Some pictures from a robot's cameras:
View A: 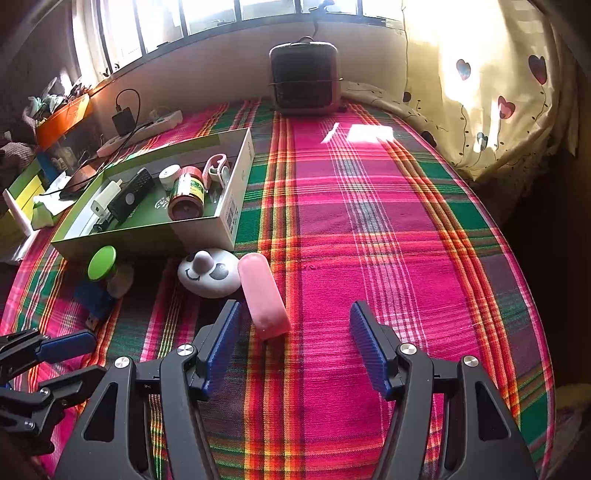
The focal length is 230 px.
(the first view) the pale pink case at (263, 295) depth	4.5 inches
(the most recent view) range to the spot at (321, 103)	12.2 inches
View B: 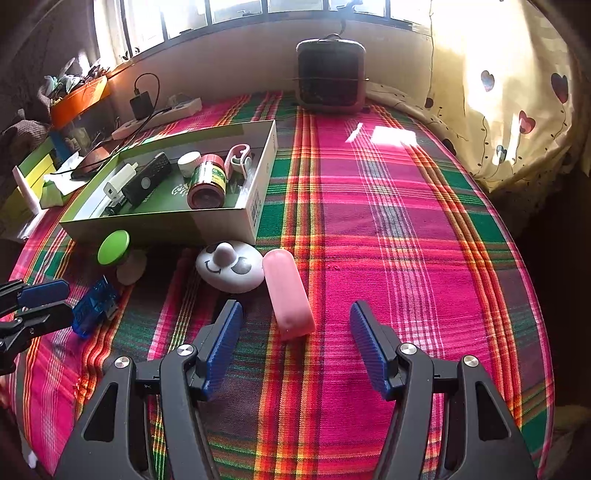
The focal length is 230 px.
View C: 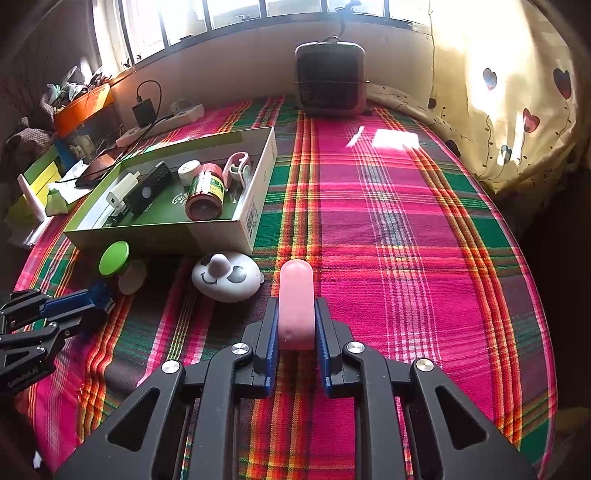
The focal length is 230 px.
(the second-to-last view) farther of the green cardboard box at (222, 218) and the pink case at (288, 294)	the green cardboard box
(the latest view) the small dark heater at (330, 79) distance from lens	10.8 inches
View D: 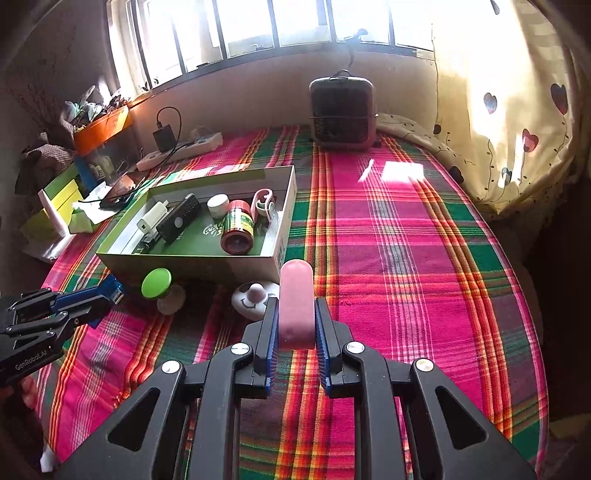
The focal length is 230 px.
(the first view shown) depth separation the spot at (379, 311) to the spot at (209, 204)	3.0 inches
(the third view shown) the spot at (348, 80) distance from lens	10.5 inches
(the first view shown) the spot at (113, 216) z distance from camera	8.2 inches
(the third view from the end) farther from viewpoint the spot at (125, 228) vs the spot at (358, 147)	the spot at (358, 147)
